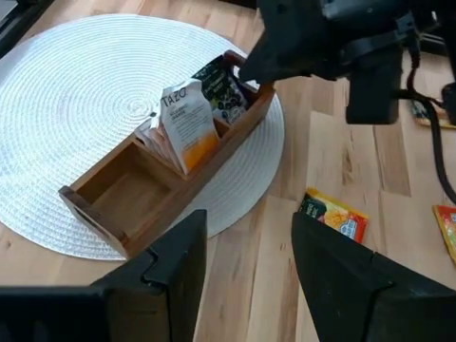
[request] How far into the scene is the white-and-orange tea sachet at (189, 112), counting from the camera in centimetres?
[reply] 30
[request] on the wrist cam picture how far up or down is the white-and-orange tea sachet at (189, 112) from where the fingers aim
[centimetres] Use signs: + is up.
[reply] 1
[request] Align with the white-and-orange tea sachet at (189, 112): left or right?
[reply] left
